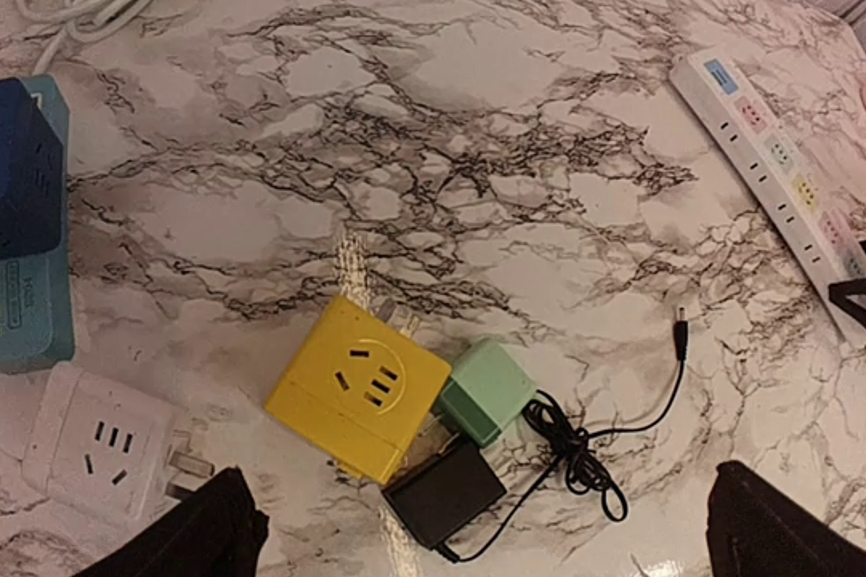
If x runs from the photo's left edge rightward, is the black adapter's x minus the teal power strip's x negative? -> no
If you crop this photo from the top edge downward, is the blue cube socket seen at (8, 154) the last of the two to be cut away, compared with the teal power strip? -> no
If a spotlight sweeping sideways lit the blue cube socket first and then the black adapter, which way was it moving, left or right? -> right
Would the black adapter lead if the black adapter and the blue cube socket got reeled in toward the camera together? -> no
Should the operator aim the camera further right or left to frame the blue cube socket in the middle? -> left
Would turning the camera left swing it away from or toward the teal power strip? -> toward
